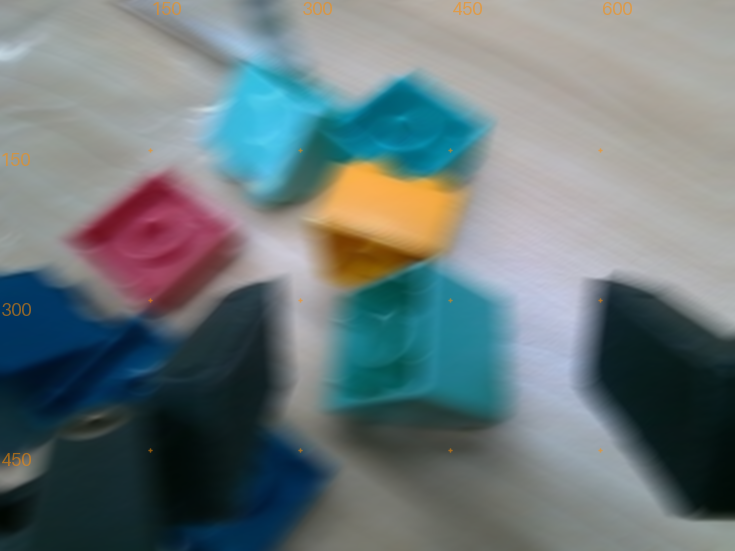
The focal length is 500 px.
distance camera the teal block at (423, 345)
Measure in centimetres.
10.3 cm
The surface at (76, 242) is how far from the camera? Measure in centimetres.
13.6 cm
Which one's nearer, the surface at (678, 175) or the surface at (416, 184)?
the surface at (416, 184)
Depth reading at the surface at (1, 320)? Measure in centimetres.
11.7 cm
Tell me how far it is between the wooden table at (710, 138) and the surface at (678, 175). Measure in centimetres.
2.2 cm
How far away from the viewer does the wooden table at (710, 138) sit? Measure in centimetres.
16.5 cm
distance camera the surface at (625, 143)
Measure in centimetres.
16.5 cm
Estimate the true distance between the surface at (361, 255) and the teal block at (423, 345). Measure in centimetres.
3.3 cm
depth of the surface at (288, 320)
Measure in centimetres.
14.1 cm
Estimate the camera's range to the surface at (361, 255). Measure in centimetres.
12.7 cm
